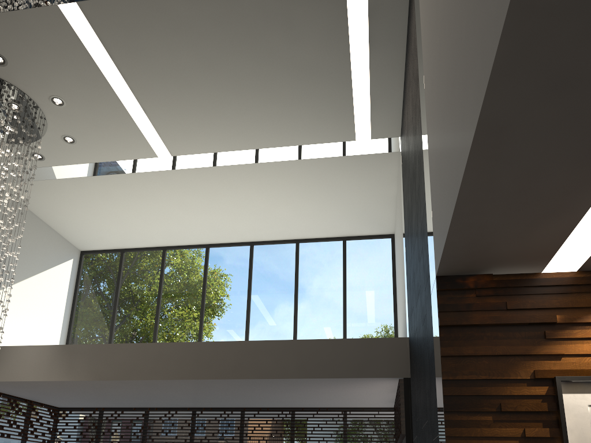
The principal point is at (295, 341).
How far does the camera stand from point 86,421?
888 cm

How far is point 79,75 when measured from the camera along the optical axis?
5.63m

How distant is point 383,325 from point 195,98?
457 centimetres

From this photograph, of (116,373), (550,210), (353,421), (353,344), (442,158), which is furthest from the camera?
(353,421)

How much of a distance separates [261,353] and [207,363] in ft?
2.34

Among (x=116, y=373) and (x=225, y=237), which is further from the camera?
(x=225, y=237)

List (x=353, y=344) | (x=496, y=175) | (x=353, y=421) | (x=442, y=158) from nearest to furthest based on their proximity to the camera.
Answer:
(x=496, y=175), (x=442, y=158), (x=353, y=344), (x=353, y=421)

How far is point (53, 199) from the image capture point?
813cm

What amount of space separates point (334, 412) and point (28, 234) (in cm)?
596

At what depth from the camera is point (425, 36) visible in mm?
3407

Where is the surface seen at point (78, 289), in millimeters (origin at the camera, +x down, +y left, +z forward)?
(-1008, 4223, 9697)

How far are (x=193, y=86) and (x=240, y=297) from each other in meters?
3.98

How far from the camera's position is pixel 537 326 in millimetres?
2908

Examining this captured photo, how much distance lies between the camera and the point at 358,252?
29.4ft

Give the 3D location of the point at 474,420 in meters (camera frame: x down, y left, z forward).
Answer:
(0.45, -1.01, 2.81)

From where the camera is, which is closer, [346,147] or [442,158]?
[442,158]

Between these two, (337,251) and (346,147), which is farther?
(337,251)

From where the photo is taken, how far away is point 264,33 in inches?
199

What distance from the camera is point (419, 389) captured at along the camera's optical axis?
174 inches

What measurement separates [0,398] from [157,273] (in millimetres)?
3438

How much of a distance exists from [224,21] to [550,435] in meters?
4.78

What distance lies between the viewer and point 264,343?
628 cm

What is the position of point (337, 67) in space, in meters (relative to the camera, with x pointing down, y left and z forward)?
(-2.99, -0.46, 5.44)
